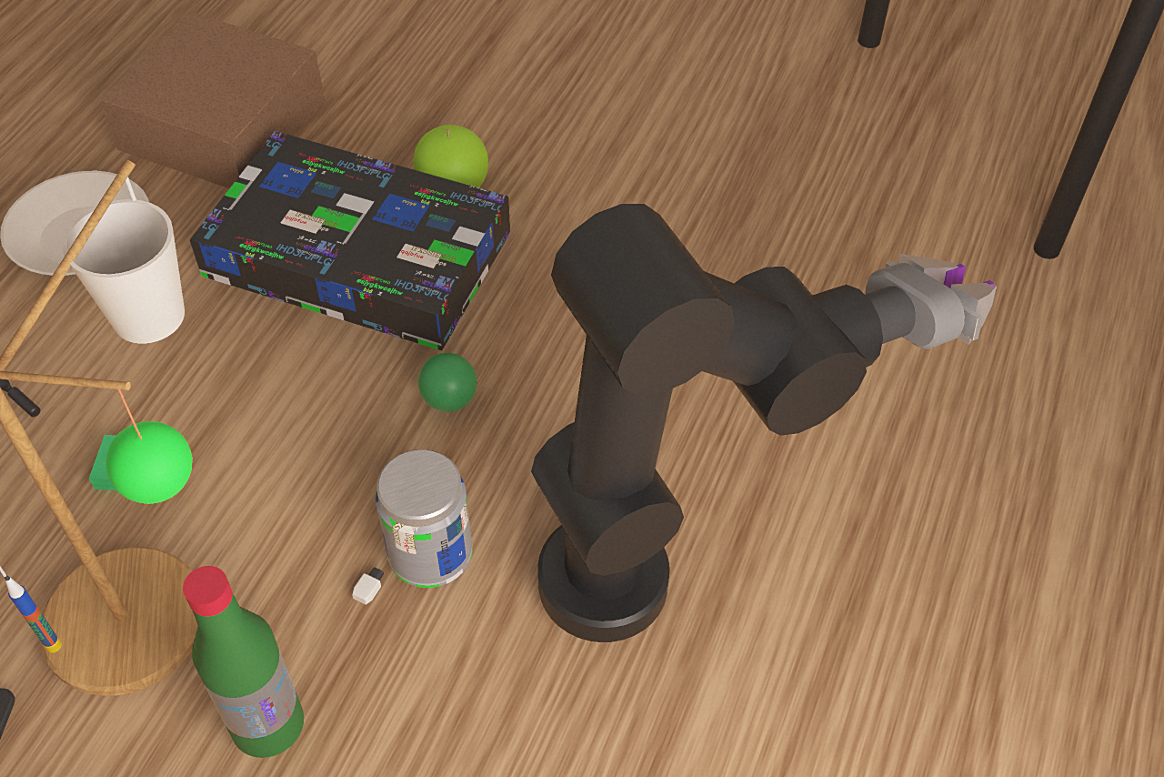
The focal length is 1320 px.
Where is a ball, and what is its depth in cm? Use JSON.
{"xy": [148, 462], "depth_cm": 88.1}
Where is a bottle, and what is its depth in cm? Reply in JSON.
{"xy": [242, 668], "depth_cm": 95.0}
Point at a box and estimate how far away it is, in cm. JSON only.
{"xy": [354, 238], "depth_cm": 133.8}
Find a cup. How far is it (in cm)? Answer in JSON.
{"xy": [140, 290], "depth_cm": 90.1}
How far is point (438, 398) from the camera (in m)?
1.240
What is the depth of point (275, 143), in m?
1.424
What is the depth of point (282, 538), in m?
1.189
